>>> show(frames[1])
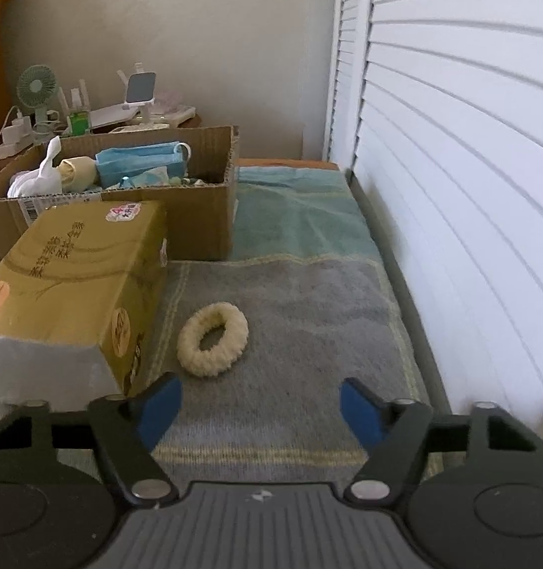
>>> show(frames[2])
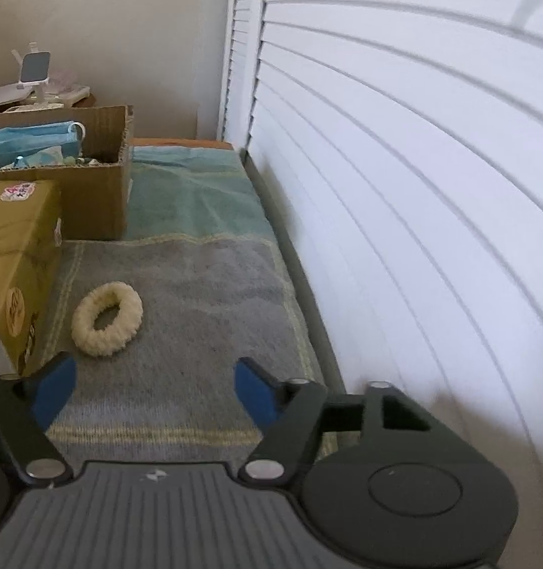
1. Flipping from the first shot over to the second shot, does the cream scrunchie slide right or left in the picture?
left
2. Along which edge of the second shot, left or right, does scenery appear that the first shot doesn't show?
right
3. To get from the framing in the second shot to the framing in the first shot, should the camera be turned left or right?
left
